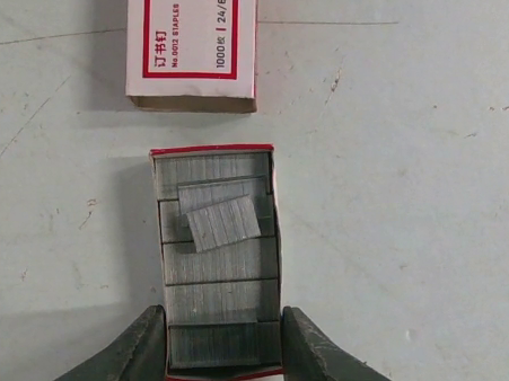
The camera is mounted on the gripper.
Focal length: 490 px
How big is the sideways gap from the hand to the box @ (192, 23), and which way?
0.9 cm to the left.

What forward advance puts the fingertips level with the box @ (192, 23)?
[1] 5.8 cm
[2] 9.0 cm
1

